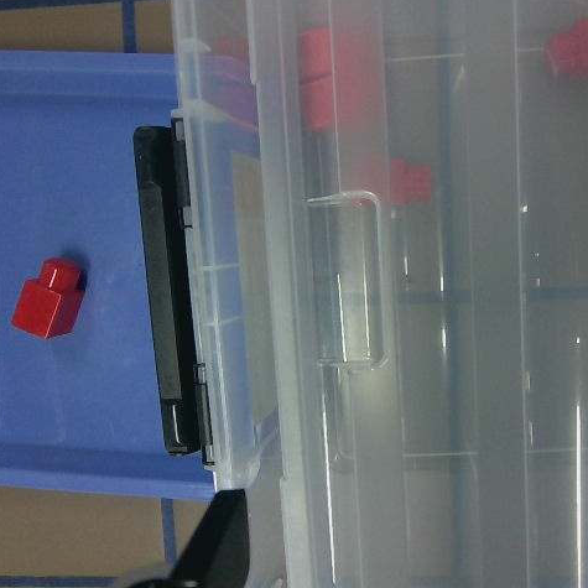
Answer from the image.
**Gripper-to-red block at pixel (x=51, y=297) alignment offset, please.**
25.6 cm left, 2.4 cm up

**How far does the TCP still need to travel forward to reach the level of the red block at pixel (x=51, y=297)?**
27.0 cm

